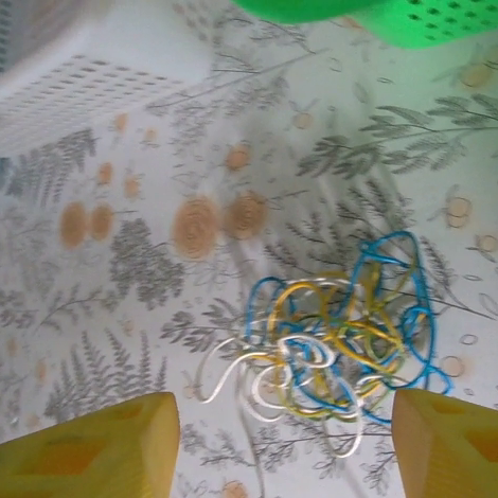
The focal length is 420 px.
How far apart are the jaw tips and the white basket at (34, 69)? Reply in plain English.

7.7 inches, roughly.

How would you describe where the green basket at (408, 23) is, relative to the fingers, on all three gripper axes? Reply in plain English.

Travel 2.0 inches right, 3.4 inches up and 4.5 inches forward.

